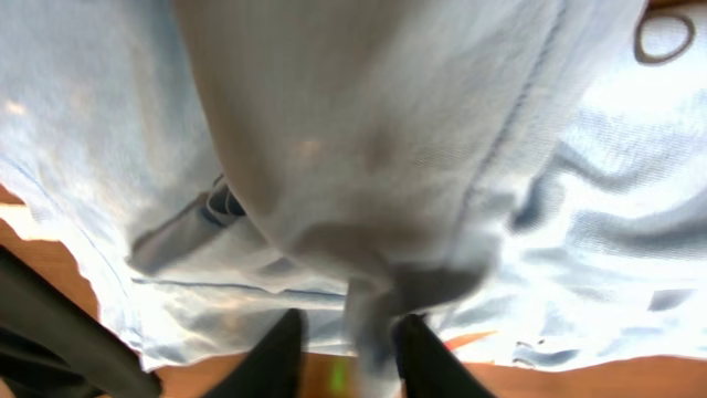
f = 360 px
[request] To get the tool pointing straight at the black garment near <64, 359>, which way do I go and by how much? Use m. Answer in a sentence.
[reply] To aim the arm at the black garment near <64, 359>, jog it 0.249 m left and 0.185 m down.
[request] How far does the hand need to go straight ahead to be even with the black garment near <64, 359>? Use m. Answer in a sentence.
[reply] To be level with the black garment near <64, 359>, the gripper must still advance 0.142 m.
